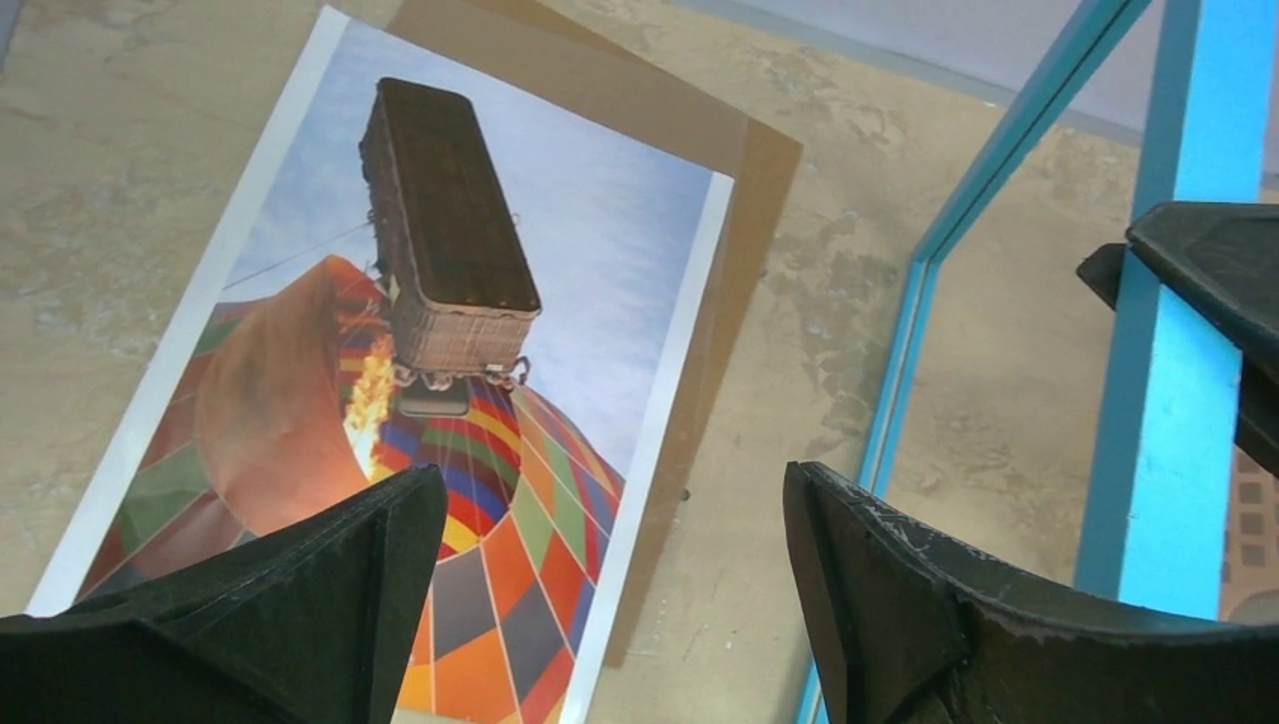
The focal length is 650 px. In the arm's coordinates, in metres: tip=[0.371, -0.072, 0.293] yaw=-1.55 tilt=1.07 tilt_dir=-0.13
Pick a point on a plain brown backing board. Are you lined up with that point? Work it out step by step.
Plain brown backing board: pixel (513, 38)
Spot straight below the gripper: (515, 498)
Error right in the picture ≈ -0.017 m
Error up in the picture ≈ 0.319 m
Picture right, in the arm's axes = (cos(yaw), sin(yaw)) = (cos(-1.55), sin(-1.55)) = (0.021, -1.000)
Picture up, in the arm's axes = (-sin(yaw), cos(yaw)) = (1.000, 0.021)
Move = error right × picture right + error up × picture up = -0.017 × (0.021, -1.000) + 0.319 × (1.000, 0.021) = (0.319, 0.024) m
Goal = tip + move = (0.371, -0.072) + (0.319, 0.024) = (0.690, -0.048) m
Length of the move = √(0.319² + 0.024²) = 0.320 m
Lined up (within 0.02 m)? 0.320 ≥ 0.02, so no
